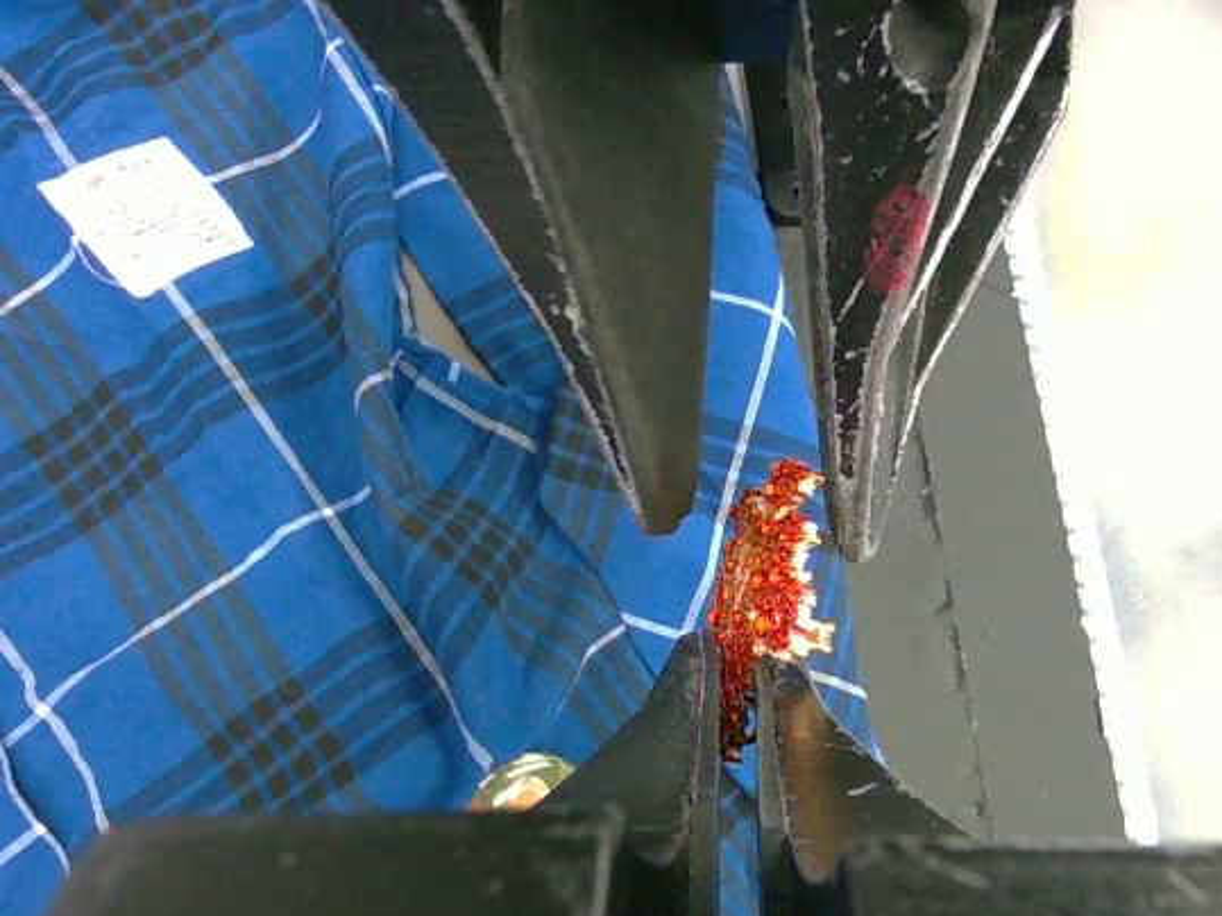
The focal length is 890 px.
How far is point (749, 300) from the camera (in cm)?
33.0
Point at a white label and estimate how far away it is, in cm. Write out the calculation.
Location: (139, 205)
Edge pixels: (101, 157), (192, 271)
Apparent span = √((192 - 101)² + (271 - 157)²) = 146 px
Physical span ≈ 5.1 cm
Distance = focal length × physical span / apparent span = 890 × 5.1 / 146 = 31.1 cm
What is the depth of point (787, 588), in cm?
12.4
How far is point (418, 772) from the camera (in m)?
0.254
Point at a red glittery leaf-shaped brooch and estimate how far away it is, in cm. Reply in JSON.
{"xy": [762, 606], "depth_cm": 12.6}
